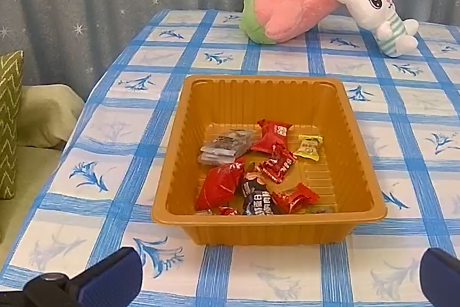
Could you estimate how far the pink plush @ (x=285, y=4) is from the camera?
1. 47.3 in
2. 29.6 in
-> 2
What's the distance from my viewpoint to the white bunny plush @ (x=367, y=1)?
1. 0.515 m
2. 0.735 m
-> 2
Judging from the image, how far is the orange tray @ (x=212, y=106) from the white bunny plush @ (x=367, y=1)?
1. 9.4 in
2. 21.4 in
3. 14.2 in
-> 3
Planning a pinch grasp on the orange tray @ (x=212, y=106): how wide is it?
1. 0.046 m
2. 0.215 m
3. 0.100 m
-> 2
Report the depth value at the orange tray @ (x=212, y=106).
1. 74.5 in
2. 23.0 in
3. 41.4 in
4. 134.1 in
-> 2
